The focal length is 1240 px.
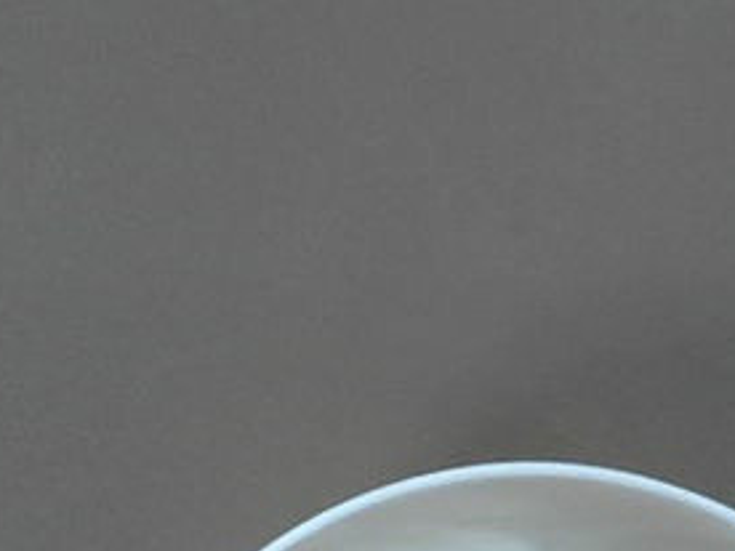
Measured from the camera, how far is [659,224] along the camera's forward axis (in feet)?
0.683

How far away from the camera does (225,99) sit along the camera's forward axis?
0.216 metres

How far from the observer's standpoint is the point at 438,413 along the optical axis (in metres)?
0.205

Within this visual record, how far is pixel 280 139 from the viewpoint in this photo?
21.4 cm

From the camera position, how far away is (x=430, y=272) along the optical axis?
209 mm

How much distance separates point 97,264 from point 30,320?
14mm

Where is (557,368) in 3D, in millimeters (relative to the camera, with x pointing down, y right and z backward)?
(16, 32, -205)

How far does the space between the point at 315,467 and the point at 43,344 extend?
0.049 m

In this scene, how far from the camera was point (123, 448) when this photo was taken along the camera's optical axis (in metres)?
0.206

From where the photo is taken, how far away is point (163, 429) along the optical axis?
8.13 inches

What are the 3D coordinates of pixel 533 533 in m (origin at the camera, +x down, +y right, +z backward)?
(0.040, 0.025, -0.187)

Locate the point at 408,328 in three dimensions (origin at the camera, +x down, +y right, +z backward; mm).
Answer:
(9, 7, -207)

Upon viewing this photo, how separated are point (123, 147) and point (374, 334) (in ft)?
0.174

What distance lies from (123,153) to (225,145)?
1.7 cm

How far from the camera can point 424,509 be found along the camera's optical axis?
0.586 ft

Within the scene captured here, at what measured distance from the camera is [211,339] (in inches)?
8.22

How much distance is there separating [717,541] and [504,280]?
5.7 cm

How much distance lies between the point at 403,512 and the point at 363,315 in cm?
4.2
